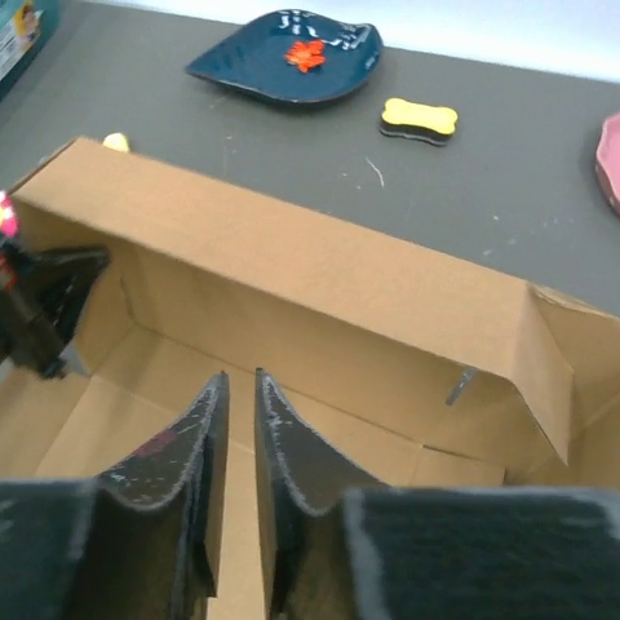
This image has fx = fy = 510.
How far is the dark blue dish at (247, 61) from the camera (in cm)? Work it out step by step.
True size ≈ 17.3 cm
Opposite edges: (221, 42), (371, 73)
Size in the image = √((371 − 221)² + (73 − 42)²) = 153 px
Depth = focal length × true size ÷ size in the image = 510 × 17.3 ÷ 153 = 57.7 cm
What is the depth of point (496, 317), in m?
0.24
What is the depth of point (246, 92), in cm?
53.7
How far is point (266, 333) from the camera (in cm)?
36.0
